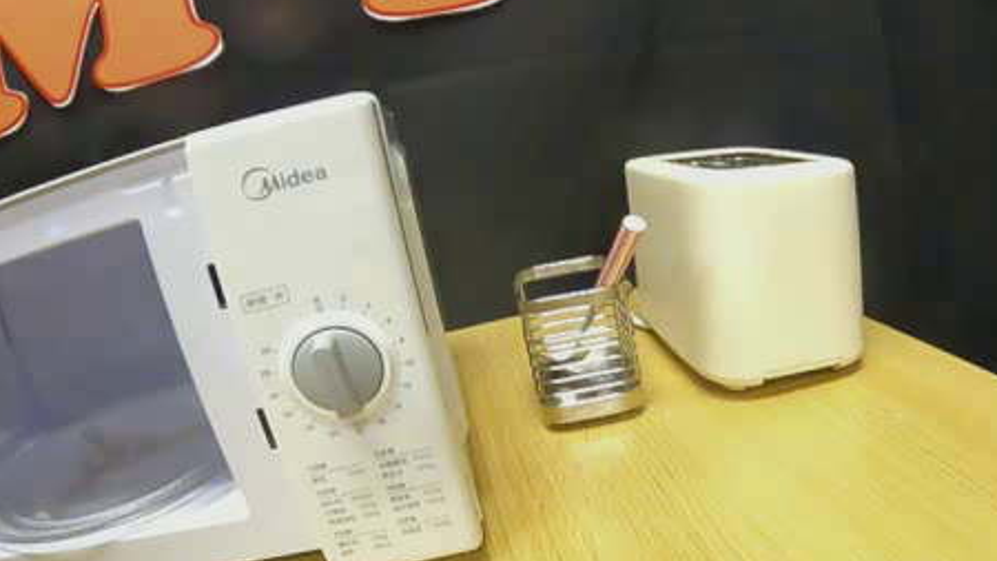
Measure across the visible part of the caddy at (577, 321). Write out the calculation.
Actual size ~ 7.9 cm
Edges: (520, 320), (633, 323)
Size in the image = sqrt((633 - 520)**2 + (323 - 320)**2) = 113 px
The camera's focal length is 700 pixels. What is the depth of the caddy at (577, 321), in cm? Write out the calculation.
Distance from the camera = focal length * actual size / size in the image = 700 * 7.9 / 113 = 48.9 cm
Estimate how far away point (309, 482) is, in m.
0.307
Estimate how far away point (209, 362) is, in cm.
30.6
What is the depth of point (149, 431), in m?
0.461
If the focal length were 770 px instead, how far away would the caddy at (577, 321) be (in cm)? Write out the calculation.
Distance from the camera = focal length * actual size / size in the image = 770 * 7.9 / 113 = 53.8 cm
